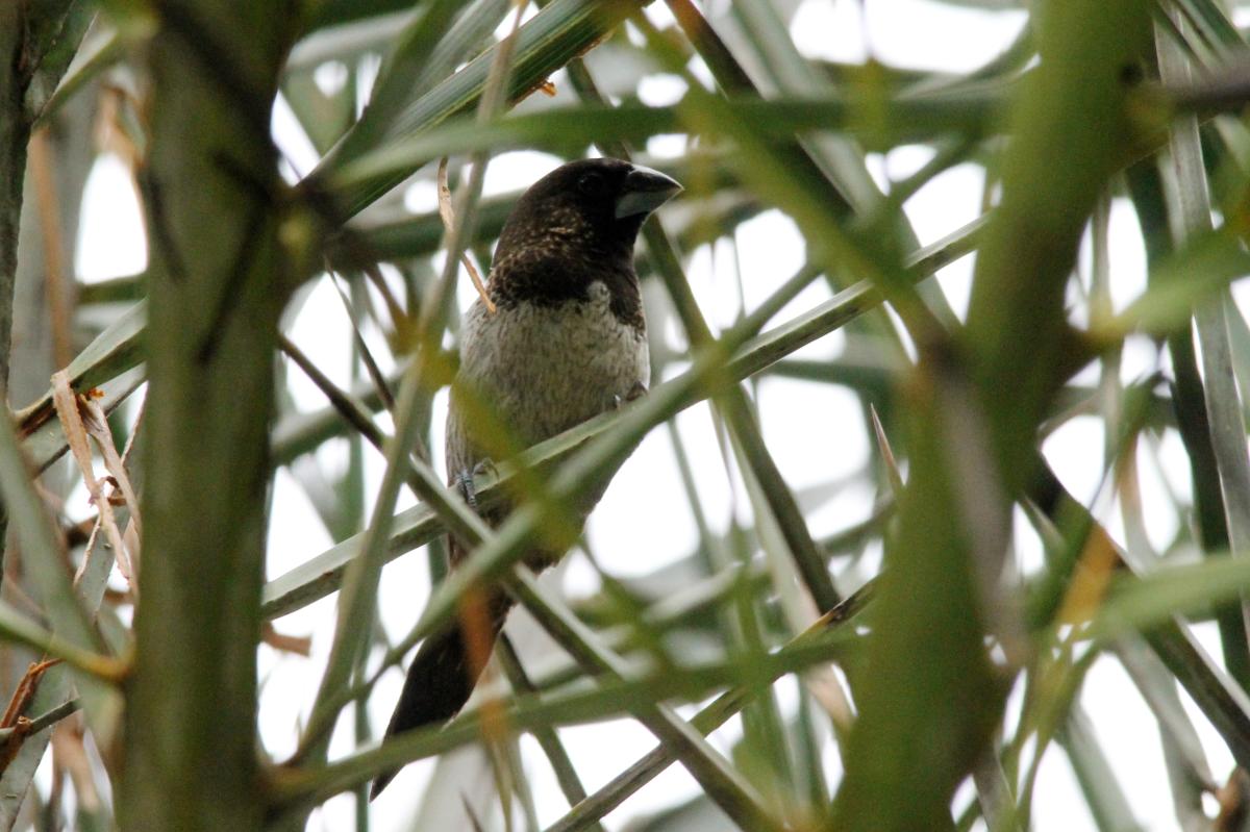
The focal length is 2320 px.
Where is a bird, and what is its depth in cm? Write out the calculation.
Location: (540, 377)
Opposite edges: (380, 792), (605, 157)
Size in pixels = √((605 - 380)² + (792 - 157)²) = 674 px
Physical size ≈ 10.7 cm
Distance from the camera = focal length × physical size / size in pixels = 2320 × 10.7 / 674 = 36.8 cm
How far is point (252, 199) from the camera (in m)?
0.18
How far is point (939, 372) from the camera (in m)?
0.16
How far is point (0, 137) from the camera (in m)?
0.23
